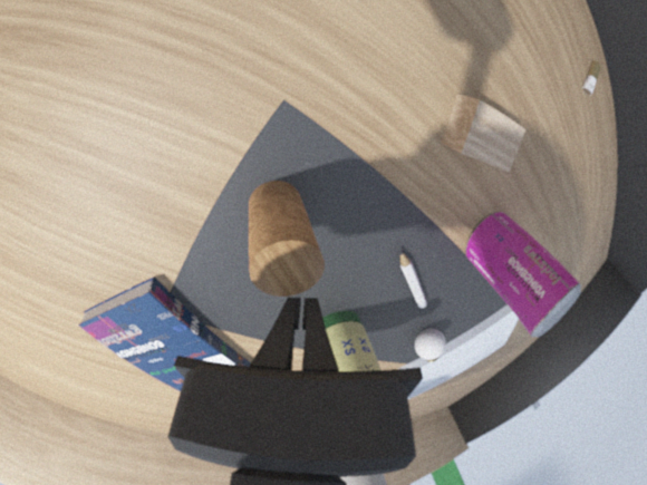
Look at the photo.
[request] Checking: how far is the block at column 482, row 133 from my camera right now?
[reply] 14.4 cm
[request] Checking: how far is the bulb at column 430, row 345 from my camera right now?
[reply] 31.0 cm
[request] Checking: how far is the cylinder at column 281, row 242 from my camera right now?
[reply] 10.9 cm
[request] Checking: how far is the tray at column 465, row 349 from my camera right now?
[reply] 47.4 cm
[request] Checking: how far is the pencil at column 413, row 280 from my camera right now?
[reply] 24.2 cm
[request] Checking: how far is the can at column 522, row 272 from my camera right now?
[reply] 17.6 cm
